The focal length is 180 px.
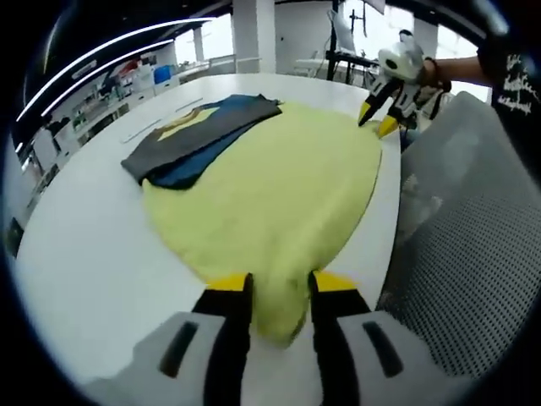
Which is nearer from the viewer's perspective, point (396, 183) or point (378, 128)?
point (396, 183)

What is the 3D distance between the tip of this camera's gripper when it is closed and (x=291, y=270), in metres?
0.01

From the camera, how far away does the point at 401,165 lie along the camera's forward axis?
0.23 m

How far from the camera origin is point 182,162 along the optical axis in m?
0.22

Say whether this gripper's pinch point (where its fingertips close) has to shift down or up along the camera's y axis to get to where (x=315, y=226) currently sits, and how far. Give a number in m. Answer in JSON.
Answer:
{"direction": "up", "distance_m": 0.026}

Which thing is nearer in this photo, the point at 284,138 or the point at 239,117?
the point at 284,138

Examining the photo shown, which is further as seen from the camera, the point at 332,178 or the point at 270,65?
the point at 270,65

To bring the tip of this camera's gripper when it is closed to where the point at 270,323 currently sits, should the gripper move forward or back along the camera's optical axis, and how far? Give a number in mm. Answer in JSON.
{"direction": "back", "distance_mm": 22}

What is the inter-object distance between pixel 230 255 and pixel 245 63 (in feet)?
13.36

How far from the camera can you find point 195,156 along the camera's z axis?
23.3 cm

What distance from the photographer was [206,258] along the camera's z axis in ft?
0.45

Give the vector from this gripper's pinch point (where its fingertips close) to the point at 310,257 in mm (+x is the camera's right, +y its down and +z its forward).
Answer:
(28, -4, 11)

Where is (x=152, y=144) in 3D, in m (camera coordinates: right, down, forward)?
(-0.256, -0.111, 0.283)

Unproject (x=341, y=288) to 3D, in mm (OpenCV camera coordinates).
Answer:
(37, 52, 91)

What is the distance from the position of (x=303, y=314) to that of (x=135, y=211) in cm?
21.9

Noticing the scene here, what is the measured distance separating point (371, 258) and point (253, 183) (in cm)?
14.1

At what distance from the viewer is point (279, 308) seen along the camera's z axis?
11.0 cm

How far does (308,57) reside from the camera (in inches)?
144.57

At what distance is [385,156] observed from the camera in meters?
0.23

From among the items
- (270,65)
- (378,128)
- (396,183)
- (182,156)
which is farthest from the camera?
(270,65)

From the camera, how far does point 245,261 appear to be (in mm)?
135

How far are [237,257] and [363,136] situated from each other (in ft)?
0.89

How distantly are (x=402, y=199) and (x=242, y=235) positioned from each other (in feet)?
0.62

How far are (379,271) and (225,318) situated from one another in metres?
0.12

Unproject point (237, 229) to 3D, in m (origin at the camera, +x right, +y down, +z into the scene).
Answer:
(-0.036, 0.027, 0.155)

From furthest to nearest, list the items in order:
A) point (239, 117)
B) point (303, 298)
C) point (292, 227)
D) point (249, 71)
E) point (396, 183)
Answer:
point (249, 71) > point (239, 117) > point (396, 183) > point (292, 227) > point (303, 298)

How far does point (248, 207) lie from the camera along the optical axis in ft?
0.56
